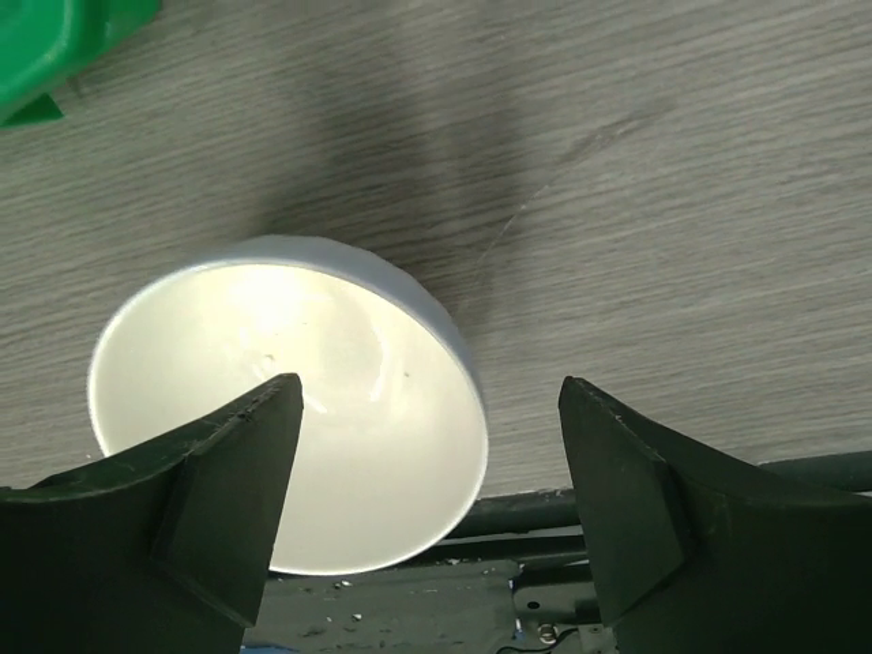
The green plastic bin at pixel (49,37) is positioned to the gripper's left.
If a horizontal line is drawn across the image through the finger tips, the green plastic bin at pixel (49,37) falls above it.
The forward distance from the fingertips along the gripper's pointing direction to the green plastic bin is 3.9cm.
